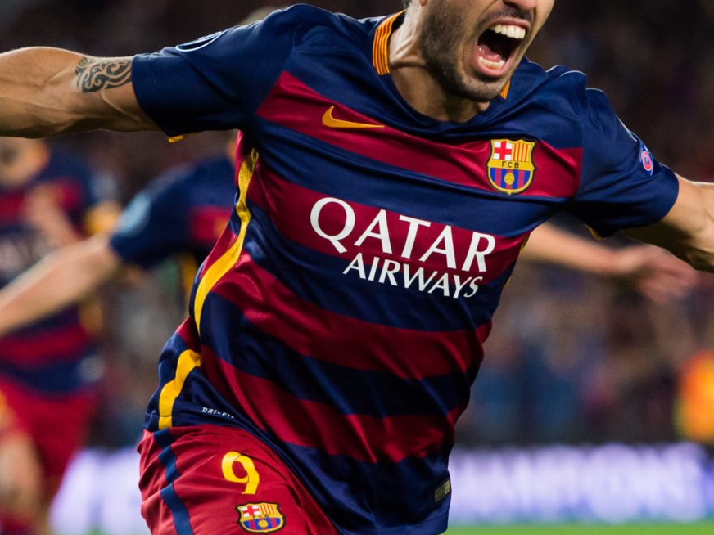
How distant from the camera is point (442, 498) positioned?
954cm

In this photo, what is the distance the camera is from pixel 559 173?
9078 mm

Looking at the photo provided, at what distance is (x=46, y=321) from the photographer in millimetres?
19125

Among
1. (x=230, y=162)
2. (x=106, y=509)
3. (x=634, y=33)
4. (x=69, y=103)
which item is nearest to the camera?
(x=69, y=103)

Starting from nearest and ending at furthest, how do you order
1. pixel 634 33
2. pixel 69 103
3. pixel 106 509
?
pixel 69 103 < pixel 106 509 < pixel 634 33

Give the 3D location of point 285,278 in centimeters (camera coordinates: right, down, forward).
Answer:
(-18, 3, 875)

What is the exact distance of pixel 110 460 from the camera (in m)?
29.0

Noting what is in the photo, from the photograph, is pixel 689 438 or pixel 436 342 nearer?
pixel 436 342

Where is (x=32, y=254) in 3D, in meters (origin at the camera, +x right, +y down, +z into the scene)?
(-1.82, -0.08, 19.48)

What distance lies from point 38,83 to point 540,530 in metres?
22.5

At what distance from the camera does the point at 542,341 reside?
34.1m

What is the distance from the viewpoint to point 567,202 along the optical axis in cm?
920

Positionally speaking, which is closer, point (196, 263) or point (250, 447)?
point (250, 447)

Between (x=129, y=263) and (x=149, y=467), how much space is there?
4.86 meters

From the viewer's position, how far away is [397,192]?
8.70 metres

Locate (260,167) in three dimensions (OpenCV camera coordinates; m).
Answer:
(-0.25, -0.26, 8.90)

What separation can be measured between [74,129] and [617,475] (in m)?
23.6

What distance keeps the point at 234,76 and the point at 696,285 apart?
27.6 m

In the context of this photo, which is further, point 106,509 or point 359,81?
point 106,509

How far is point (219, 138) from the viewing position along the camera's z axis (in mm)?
26851

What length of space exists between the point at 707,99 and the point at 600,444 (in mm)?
10243

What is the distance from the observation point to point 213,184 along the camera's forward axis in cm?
1389

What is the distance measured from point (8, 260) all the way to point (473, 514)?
1274 cm
